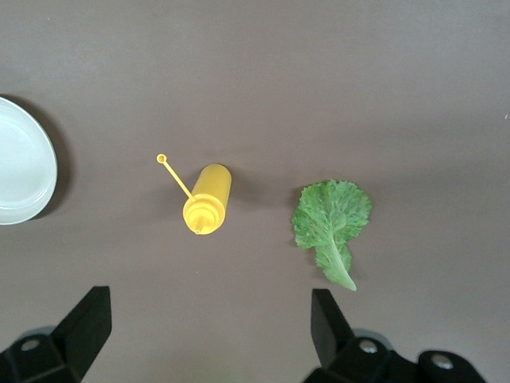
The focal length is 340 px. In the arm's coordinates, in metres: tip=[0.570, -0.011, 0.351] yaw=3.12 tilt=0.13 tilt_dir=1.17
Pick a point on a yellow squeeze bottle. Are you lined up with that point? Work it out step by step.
Yellow squeeze bottle: pixel (205, 205)
Going straight down, the gripper lands at: (238, 156)
Offset right in the picture ≈ -0.030 m
Offset up in the picture ≈ -0.026 m
Picture right, in the arm's axes = (cos(yaw), sin(yaw)) = (cos(3.12), sin(3.12)) = (-1.000, 0.022)
Picture up, in the arm's axes = (-sin(yaw), cos(yaw)) = (-0.022, -1.000)
Move = offset right × picture right + offset up × picture up = -0.030 × (-1.000, 0.022) + (-0.026) × (-0.022, -1.000) = (0.031, 0.025) m
Goal = tip + move = (0.570, -0.011) + (0.031, 0.025) = (0.601, 0.014) m
Length of the move = √(0.031² + 0.025²) = 0.040 m
Lined up (within 0.02 m)? 0.040 ≥ 0.02, so no
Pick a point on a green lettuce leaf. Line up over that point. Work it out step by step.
Green lettuce leaf: pixel (334, 209)
Going straight down, the gripper lands at: (238, 156)
Offset right in the picture ≈ 0.140 m
Offset up in the picture ≈ -0.077 m
Picture right, in the arm's axes = (cos(yaw), sin(yaw)) = (cos(3.12), sin(3.12)) = (-1.000, 0.022)
Picture up, in the arm's axes = (-sin(yaw), cos(yaw)) = (-0.022, -1.000)
Move = offset right × picture right + offset up × picture up = 0.140 × (-1.000, 0.022) + (-0.077) × (-0.022, -1.000) = (-0.138, 0.080) m
Goal = tip + move = (0.570, -0.011) + (-0.138, 0.080) = (0.432, 0.069) m
Length of the move = √((-0.138)² + 0.080²) = 0.160 m
Already lined up (within 0.02 m)? 0.160 ≥ 0.02, so no
